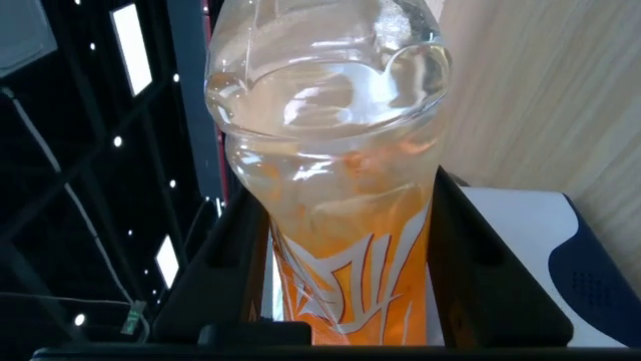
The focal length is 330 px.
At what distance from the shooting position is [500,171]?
25.2 cm

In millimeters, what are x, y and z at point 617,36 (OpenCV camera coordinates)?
(139, -67, 152)

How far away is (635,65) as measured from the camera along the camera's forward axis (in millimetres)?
143

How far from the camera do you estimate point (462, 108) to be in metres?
0.325

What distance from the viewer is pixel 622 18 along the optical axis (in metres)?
0.150

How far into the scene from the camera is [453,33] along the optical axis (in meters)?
0.355

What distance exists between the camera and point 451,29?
0.362m

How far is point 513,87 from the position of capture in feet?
0.776

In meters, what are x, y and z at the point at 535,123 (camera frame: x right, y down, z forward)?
(0.143, -0.037, 0.214)

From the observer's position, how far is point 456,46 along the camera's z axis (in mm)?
353

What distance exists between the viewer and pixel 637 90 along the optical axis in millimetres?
142
